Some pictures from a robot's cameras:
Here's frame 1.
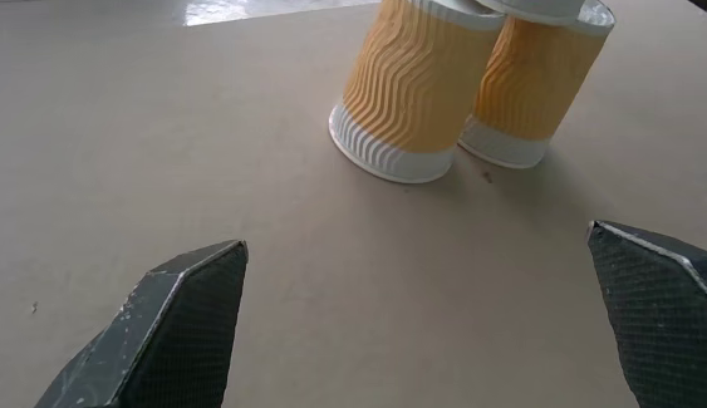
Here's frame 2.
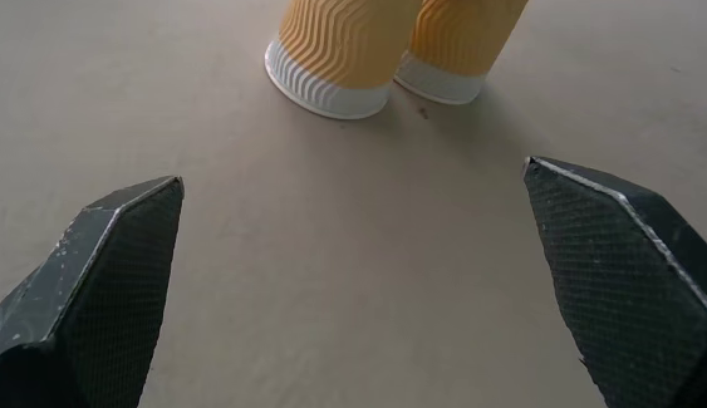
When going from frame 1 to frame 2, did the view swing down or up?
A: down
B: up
A

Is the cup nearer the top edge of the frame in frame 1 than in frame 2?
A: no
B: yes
A

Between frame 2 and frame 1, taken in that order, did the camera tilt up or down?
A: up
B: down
A

